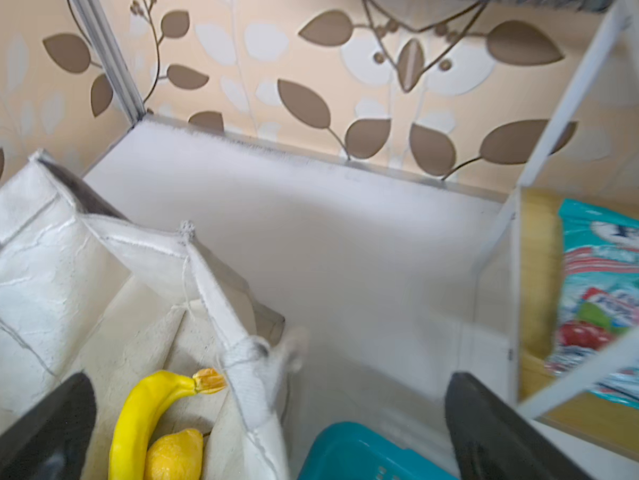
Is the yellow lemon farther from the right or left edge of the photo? right
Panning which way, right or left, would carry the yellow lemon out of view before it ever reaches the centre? right
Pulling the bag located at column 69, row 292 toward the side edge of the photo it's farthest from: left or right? right
